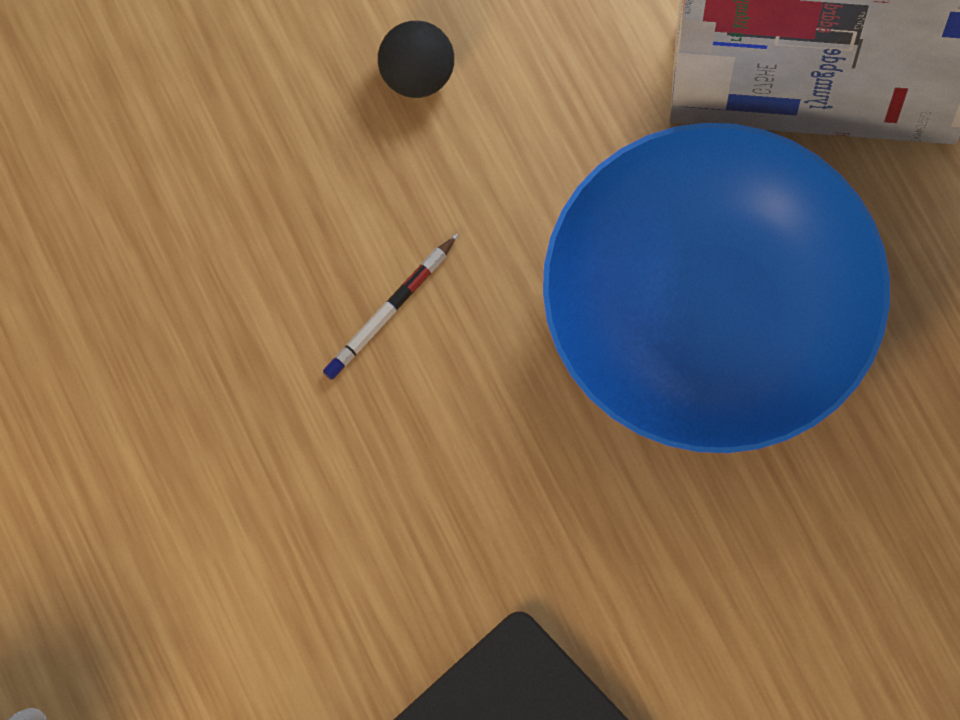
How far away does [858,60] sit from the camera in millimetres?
1521

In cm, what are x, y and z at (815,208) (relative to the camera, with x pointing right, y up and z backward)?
(18.2, 8.2, -158.8)

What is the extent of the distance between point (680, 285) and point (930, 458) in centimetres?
16.4

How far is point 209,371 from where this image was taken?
5.229 ft

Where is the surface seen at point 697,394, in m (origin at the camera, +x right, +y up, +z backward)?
(0.117, -0.019, -1.580)

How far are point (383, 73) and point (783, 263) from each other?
0.798ft

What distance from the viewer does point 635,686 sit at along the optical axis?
1.541m

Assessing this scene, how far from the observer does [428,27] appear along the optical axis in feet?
5.277

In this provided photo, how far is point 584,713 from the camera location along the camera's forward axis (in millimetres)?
1526

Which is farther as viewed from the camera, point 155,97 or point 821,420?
point 155,97

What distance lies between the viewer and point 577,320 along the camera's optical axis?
1574 mm

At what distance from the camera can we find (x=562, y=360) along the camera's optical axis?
1542mm

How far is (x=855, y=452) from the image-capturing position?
62.02 inches

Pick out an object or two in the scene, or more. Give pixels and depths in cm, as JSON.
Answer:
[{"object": "bowl", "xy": [716, 288], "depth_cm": 159.8}, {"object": "pencil", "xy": [388, 309], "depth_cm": 159.4}]

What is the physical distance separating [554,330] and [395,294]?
10.1cm

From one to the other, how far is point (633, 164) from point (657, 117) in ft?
0.189
